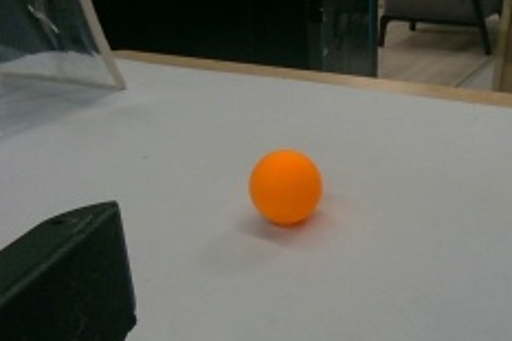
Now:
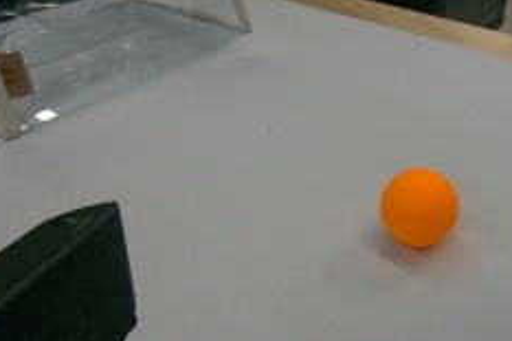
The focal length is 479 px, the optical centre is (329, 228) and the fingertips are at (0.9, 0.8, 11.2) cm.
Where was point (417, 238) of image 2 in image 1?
[286, 213]
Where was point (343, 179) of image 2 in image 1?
[218, 186]
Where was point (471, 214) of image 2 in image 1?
[338, 195]
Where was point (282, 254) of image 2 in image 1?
[157, 247]
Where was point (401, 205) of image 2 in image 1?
[267, 183]
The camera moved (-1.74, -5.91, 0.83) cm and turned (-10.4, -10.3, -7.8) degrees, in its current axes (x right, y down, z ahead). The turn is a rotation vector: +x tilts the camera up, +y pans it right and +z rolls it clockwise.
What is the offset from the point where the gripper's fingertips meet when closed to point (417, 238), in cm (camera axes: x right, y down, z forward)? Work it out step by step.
Match in image 1: (286, 213)
Lens distortion: small
With the camera's turn undone = (286, 213) rotated by (10.4, 10.3, 7.8) degrees = (381, 125)
Parallax in y = 125 - 238 = -113 px
Pixels from centre = 125 - 228 = -103 px
Depth = (focal length * move down - pixels from centre * move ahead) / parallax = (479 * (-5.91) - (-103) * 0.83) / (-113) = (-2830.89 - (-85.49)) / (-113) = -2745.4 / (-113) = 24.3 cm
Right of the camera = (x - centre x) * depth / focal length = (417 - 329) * 24.3 / 479 = 4.5 cm
Down from the camera = (y - centre y) * depth / focal length = (238 - 228) * 24.3 / 479 = 0.5 cm
Offset = (right, down, depth) - fingertips = (4.5, 0.5, 24.3) - (0.9, 0.8, 11.2) = (3.6, -0.3, 13.1) cm
Between the fingers? no
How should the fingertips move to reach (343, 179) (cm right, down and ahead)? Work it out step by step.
Match in image 1: (218, 186)
Lens distortion: small
With the camera's turn undone = (218, 186) rotated by (10.4, 10.3, 7.8) degrees = (316, 89)
Parallax in y = 89 - 179 = -90 px
Pixels from centre = 89 - 228 = -139 px
Depth = (focal length * move down - pixels from centre * move ahead) / parallax = (479 * (-5.91) - (-139) * 0.83) / (-90) = (-2830.89 - (-115.37)) / (-90) = -2715.52 / (-90) = 30.2 cm
Right of the camera = (x - centre x) * depth / focal length = (343 - 329) * 30.2 / 479 = 0.9 cm
Down from the camera = (y - centre y) * depth / focal length = (179 - 228) * 30.2 / 479 = -3.1 cm
Offset = (right, down, depth) - fingertips = (0.9, -3.1, 30.2) - (0.9, 0.8, 11.2) = (0.0, -3.9, 19.0) cm
Between the fingers? no
